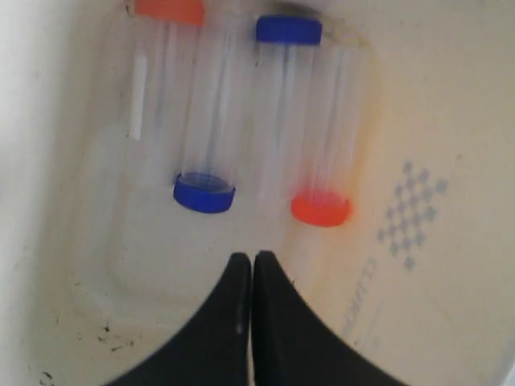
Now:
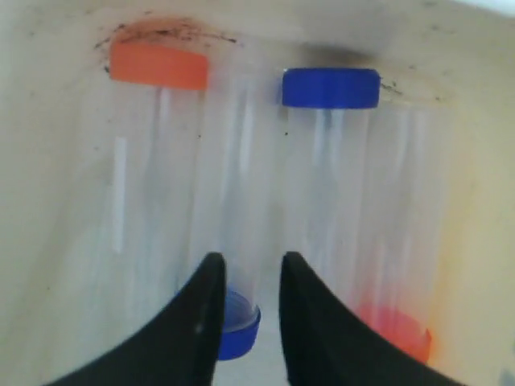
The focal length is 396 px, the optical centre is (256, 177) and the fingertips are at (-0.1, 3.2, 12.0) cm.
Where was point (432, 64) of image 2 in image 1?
[357, 19]
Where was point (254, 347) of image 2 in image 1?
[231, 208]
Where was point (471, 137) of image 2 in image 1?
[379, 73]
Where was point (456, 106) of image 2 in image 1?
[371, 51]
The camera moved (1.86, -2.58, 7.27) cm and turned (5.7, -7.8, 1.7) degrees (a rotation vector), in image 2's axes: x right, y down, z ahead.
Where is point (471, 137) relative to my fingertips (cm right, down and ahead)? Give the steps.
Same point in image 1: (379, 73)
Lens distortion: small
Corrected for the turn = (379, 73) rotated by (-5.7, 7.8, -1.7) degrees = (435, 105)
Disparity in x = 435 − 471 = -36 px
Pixels from centre = 435 − 256 = 179 px
Depth = (focal length × move right − pixels from centre × move ahead) ÷ disparity = (396 × 1.86 − 179 × 7.27) ÷ (-36) = (736.56 − 1301.33) ÷ (-36) = -564.77 ÷ (-36) = 15.7 cm
Right of the camera = (x − centre x) × depth ÷ focal length = (471 − 256) × 15.7 ÷ 396 = 8.5 cm
Down from the camera = (y − centre y) × depth ÷ focal length = (137 − 177) × 15.7 ÷ 396 = -1.6 cm
Offset = (right, down, depth) − fingertips = (8.5, -1.6, 15.7) − (-0.1, 3.2, 12.0) = (8.6, -4.8, 3.7) cm
Is that point where the fingertips would close? no
